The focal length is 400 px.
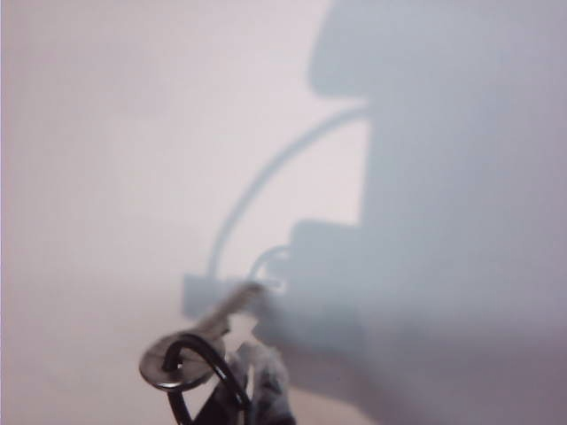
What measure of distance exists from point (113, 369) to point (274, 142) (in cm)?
13.1

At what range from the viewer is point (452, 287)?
0.415 ft

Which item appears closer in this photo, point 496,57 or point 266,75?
point 496,57

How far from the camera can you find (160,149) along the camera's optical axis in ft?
0.53

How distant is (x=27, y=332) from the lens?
0.676ft

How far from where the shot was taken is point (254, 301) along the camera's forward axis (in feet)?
0.51

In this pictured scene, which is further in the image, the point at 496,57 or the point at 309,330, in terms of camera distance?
the point at 309,330

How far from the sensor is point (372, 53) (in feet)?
0.41

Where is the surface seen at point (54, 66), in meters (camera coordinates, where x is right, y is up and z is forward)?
(-0.102, 0.063, 0.176)

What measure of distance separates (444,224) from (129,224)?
12.5 centimetres

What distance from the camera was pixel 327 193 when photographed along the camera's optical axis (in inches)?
5.42

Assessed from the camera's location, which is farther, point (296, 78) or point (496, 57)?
point (296, 78)

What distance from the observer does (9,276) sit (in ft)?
0.68

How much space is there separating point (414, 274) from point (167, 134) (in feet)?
0.35

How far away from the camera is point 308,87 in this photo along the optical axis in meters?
0.14

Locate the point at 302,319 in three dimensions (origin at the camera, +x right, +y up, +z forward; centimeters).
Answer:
(0.5, -4.0, 14.7)

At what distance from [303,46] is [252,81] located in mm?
22
